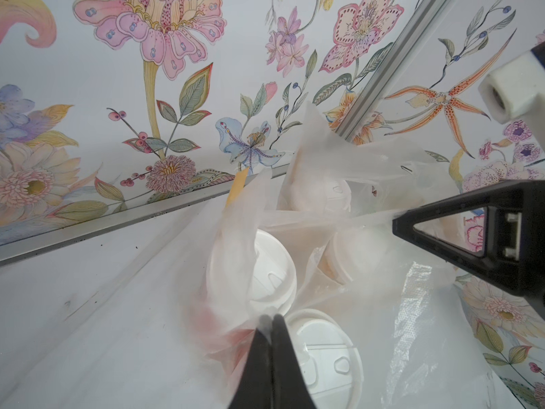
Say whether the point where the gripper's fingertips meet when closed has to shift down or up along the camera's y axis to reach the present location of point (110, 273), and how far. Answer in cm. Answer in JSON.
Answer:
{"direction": "down", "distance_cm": 4.3}

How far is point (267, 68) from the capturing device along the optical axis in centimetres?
36.4

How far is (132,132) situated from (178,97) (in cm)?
7.7

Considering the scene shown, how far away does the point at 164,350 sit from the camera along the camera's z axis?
30.6 cm

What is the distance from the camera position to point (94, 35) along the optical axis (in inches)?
8.67

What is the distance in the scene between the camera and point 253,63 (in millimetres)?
343

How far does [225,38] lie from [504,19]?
1.539ft

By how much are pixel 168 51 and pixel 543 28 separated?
561 millimetres

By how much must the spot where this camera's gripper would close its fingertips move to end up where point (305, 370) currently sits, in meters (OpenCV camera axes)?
(0.024, 0.065, 0.073)

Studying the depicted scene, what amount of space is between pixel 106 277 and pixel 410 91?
66.5cm

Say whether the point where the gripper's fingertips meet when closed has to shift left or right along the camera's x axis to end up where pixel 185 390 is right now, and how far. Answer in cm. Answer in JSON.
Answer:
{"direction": "left", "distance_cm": 10.9}

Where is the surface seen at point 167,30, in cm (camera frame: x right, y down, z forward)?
(-11.7, -18.2, 25.1)

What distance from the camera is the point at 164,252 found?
37.2 centimetres

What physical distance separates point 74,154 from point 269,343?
35.0cm

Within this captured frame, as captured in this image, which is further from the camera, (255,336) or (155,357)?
(155,357)

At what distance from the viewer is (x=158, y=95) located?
301 mm

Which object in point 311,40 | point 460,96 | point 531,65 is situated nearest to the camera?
point 531,65

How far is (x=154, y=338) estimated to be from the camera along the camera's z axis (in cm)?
30.8

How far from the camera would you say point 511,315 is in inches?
19.07

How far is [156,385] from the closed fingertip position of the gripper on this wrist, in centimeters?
28.4

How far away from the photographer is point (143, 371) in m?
0.287

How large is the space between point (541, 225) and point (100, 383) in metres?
0.416

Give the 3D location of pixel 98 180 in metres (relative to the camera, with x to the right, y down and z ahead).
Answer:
(-0.259, -0.034, 0.341)

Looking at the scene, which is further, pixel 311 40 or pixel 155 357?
pixel 311 40

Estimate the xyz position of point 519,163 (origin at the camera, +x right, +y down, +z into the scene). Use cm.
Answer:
(45.1, -7.0, 41.5)

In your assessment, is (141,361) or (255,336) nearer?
(255,336)

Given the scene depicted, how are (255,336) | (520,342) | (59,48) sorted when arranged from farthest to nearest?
(520,342)
(59,48)
(255,336)
